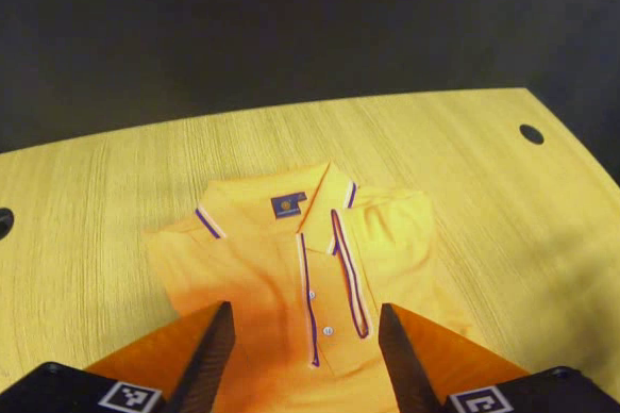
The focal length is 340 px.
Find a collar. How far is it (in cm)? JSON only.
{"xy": [237, 211], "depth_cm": 36.6}
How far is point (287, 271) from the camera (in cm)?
31.9
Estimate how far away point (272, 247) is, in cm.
33.8
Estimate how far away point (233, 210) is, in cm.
36.7
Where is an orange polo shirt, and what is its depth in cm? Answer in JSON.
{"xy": [303, 246], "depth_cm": 33.9}
